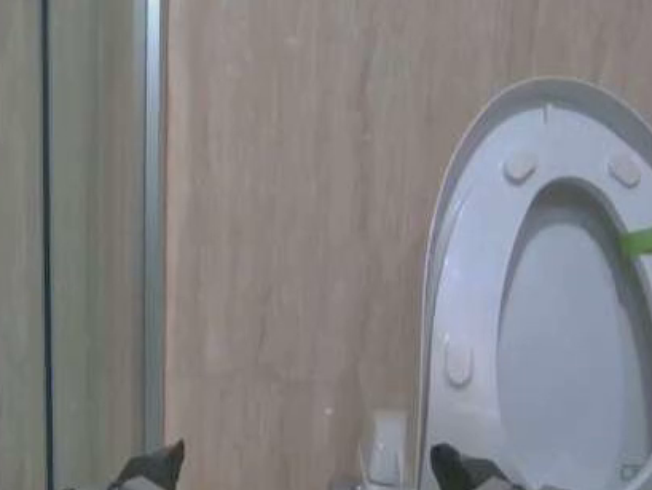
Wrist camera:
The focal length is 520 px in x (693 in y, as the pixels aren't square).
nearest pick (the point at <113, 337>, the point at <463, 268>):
the point at <463, 268>
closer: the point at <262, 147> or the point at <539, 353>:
the point at <539, 353>
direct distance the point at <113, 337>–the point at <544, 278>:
66.3 cm
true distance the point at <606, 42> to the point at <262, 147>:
63.2 cm
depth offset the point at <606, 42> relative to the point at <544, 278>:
26.8 cm
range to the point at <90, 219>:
74.5 cm
